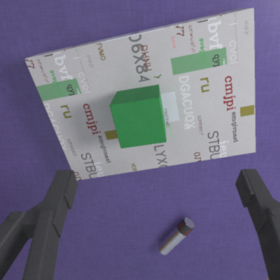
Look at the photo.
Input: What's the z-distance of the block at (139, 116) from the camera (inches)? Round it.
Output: 7 inches
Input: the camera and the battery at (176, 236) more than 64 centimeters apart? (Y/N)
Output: N
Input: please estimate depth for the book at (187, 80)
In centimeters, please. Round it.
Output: 21 centimeters
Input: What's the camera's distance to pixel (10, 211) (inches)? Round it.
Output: 14 inches
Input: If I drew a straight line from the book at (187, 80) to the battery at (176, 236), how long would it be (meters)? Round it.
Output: 0.22 meters
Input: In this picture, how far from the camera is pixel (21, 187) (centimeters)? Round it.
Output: 33 centimeters
